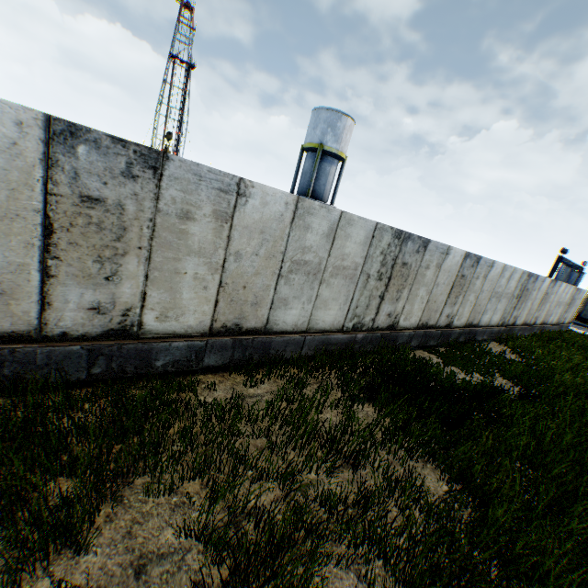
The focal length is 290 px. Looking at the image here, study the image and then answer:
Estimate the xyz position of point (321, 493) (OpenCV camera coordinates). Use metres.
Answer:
(0.35, 2.54, 3.74)

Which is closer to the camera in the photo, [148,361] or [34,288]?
[34,288]

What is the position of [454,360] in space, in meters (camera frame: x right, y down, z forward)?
(5.76, 2.39, 10.56)

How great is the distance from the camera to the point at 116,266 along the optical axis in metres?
4.33

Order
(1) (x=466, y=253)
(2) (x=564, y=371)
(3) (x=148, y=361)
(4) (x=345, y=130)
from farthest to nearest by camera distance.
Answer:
1. (4) (x=345, y=130)
2. (2) (x=564, y=371)
3. (1) (x=466, y=253)
4. (3) (x=148, y=361)

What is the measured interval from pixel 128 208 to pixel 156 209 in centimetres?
37

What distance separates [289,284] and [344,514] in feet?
13.2

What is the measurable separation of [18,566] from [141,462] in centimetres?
133

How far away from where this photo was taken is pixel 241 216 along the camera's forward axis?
512 cm

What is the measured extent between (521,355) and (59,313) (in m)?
16.5

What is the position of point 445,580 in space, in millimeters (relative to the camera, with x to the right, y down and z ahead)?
(1555, 2945, 3025)

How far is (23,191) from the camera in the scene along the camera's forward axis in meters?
3.50

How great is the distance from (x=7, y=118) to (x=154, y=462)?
4.27 metres

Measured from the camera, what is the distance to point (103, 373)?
475 centimetres

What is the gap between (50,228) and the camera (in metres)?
3.76

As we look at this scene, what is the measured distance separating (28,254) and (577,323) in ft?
153

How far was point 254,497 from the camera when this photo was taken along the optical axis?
3.37 meters

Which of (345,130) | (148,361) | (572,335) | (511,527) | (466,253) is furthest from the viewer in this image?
(345,130)

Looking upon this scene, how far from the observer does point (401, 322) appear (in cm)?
941

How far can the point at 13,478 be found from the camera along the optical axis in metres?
2.93

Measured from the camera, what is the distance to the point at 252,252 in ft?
18.0

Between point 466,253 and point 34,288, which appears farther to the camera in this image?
point 466,253

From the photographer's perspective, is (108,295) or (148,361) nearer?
(108,295)
